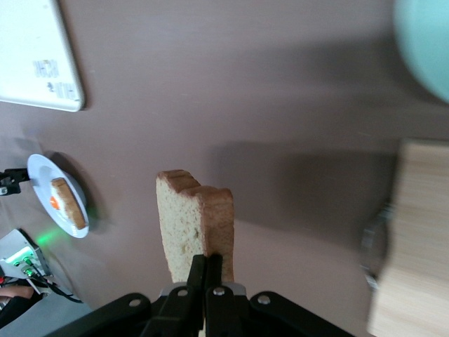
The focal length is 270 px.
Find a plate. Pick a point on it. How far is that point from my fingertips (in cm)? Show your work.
Where the fingertips would meet: at (208, 268), depth ≈ 16.4 cm
Plate: at (43, 170), depth ≈ 61.2 cm
Ahead = object depth - fingertip depth = 61.2 - 16.4 = 44.8 cm
Right of the fingertips ≈ -40.6 cm
Down from the fingertips ≈ -5.8 cm
Straight-line distance = √(ahead² + right² + down²) = √(44.8² + (-40.6)² + (-5.8)²) = 60.7 cm
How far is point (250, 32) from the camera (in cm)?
26.1
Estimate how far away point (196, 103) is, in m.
0.333
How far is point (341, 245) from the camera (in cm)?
30.3
